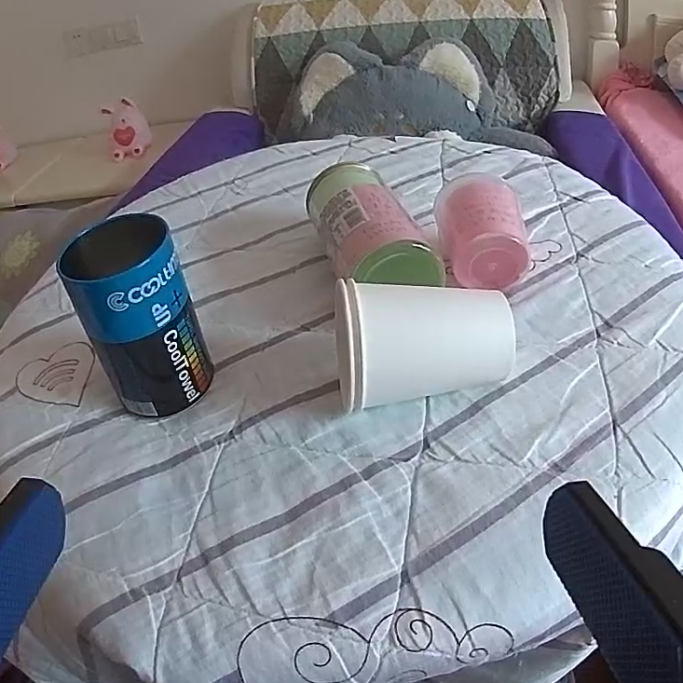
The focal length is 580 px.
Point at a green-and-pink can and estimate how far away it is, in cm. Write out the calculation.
Location: (370, 238)
Endpoints: (332, 262), (407, 211)
Span in pixels = √((407 - 332)² + (262 - 211)²) = 91 px
Actual span ≈ 6.0 cm
Distance = focal length · actual span / span in pixels = 580 · 6.0 / 91 = 38.2 cm
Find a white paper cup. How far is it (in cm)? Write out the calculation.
Location: (406, 343)
Endpoints: (422, 286), (430, 395)
Span in pixels = √((430 - 422)² + (395 - 286)²) = 109 px
Actual span ≈ 5.7 cm
Distance = focal length · actual span / span in pixels = 580 · 5.7 / 109 = 30.3 cm
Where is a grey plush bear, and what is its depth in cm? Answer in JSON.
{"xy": [438, 87], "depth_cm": 101.0}
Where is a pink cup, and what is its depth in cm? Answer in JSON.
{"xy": [479, 217], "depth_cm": 36.9}
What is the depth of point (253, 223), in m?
0.510
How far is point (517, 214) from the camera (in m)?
0.375
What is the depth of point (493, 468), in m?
0.274
